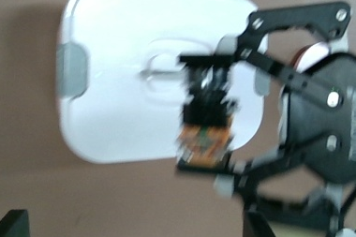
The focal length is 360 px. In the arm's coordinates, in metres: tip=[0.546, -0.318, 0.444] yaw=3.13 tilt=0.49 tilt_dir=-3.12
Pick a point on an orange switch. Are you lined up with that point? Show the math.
Orange switch: at (205, 140)
Where the gripper would land: (15, 118)
Gap right in the image ≈ 0.076 m
Gap up in the image ≈ 0.025 m (measured in the arm's xy plane; from this camera angle, the point appears below the landing spot)
Image right, in the arm's axes = (cos(yaw), sin(yaw)) = (cos(3.13), sin(3.13)) = (-1.000, 0.012)
Image up, in the arm's axes = (-sin(yaw), cos(yaw)) = (-0.012, -1.000)
Move = gap right * image right + gap up * image up = 0.076 * (-1.000, 0.012) + 0.025 * (-0.012, -1.000) = (-0.076, -0.024) m
Goal = tip + move = (0.546, -0.318) + (-0.076, -0.024) = (0.470, -0.342) m
Length of the move = sqrt((-0.076)^2 + (-0.024)^2) = 0.080 m
Lined up (within 0.02 m)? 0.080 >= 0.02, so no
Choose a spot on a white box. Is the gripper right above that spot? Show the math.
White box: at (127, 81)
Where the gripper would land: (15, 118)
Gap right in the image ≈ 0.122 m
Gap up in the image ≈ 0.057 m
Image right, in the arm's axes = (cos(yaw), sin(yaw)) = (cos(3.13), sin(3.13)) = (-1.000, 0.012)
Image up, in the arm's axes = (-sin(yaw), cos(yaw)) = (-0.012, -1.000)
Move = gap right * image right + gap up * image up = 0.122 * (-1.000, 0.012) + 0.057 * (-0.012, -1.000) = (-0.123, -0.056) m
Goal = tip + move = (0.546, -0.318) + (-0.123, -0.056) = (0.423, -0.374) m
Length of the move = sqrt((-0.123)^2 + (-0.056)^2) = 0.135 m
Lined up (within 0.02 m)? 0.135 >= 0.02, so no
